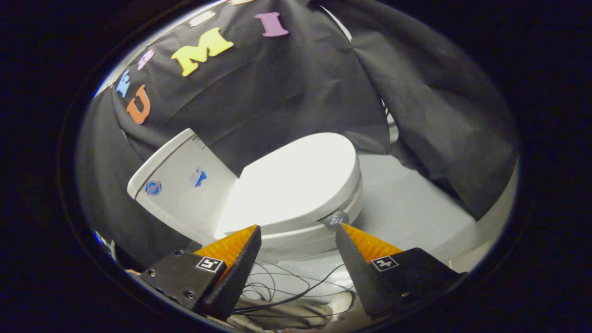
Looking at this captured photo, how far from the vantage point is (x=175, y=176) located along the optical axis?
337mm

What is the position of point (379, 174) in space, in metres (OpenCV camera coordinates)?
(0.487, 0.042, 0.825)

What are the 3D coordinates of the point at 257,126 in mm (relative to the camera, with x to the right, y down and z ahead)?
(-296, -338, 964)

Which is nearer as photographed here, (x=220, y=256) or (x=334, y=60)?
(x=220, y=256)

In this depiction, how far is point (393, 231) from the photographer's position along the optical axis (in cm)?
50.8

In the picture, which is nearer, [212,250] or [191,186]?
[212,250]

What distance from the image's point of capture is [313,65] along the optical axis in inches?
27.84

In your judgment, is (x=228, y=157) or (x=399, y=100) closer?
(x=399, y=100)

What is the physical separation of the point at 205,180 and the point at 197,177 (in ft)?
0.118

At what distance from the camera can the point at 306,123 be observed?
993mm

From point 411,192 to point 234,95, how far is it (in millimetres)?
1229

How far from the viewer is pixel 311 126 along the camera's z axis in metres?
1.004

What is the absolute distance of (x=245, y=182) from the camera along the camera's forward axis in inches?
19.78

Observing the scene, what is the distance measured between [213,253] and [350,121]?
41.02 inches

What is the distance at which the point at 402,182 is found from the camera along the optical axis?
2.285ft

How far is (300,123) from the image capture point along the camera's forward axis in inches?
39.18

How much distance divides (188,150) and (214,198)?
229mm

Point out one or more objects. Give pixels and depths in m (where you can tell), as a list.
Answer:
- pale floor [407,208]: 0.561 m
- small round dark sticker [336,219]
- white tank [180,183]: 0.352 m
